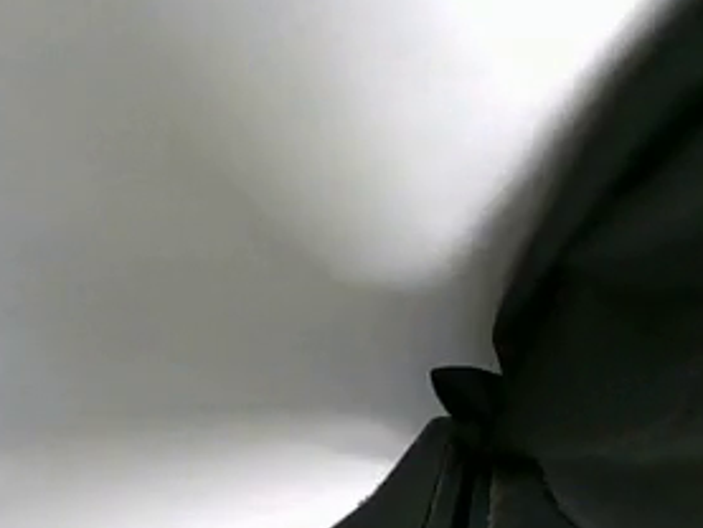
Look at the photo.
Between point 435,526 and point 39,285, the one lying at greater depth is point 39,285.
The actual distance between point 412,432 and point 597,417 is close to 3 centimetres.
Depth-wise, of point 95,328 and point 412,432, the nearer is point 95,328.
